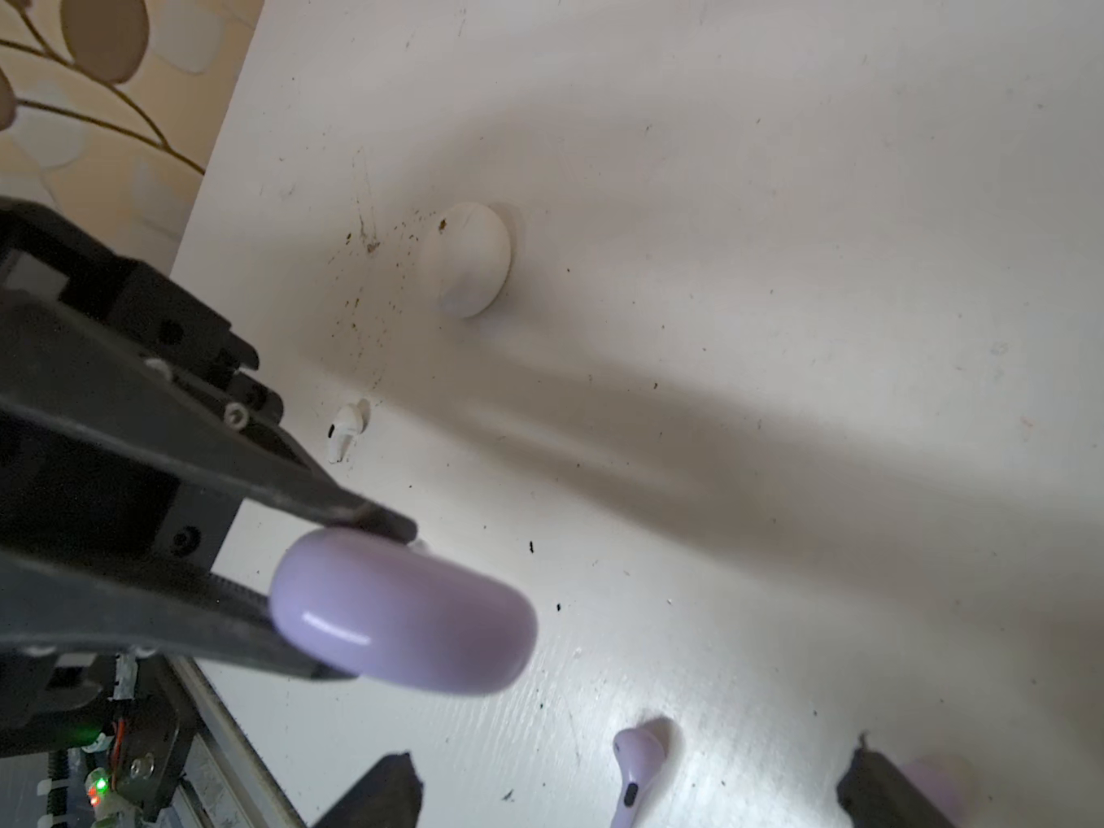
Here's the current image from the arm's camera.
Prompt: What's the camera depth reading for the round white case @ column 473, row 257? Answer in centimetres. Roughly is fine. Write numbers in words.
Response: Twenty-four centimetres

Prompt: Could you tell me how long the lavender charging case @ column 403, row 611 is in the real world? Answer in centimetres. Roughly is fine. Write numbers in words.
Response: Five centimetres

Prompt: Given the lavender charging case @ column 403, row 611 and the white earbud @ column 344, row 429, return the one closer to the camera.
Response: The lavender charging case

